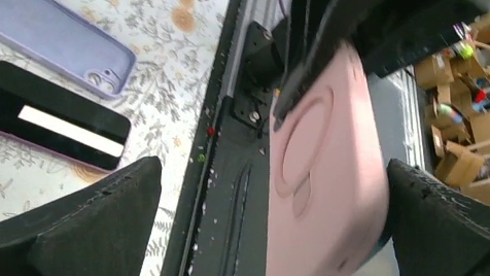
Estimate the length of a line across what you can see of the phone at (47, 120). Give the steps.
Real span ≈ 6.8 cm
Edge pixels: (37, 146), (61, 86)
Apparent span = √((61 − 37)² + (146 − 86)²) = 65 px
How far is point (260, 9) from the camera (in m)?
0.727
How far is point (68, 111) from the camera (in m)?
0.413
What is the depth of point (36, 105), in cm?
39.3
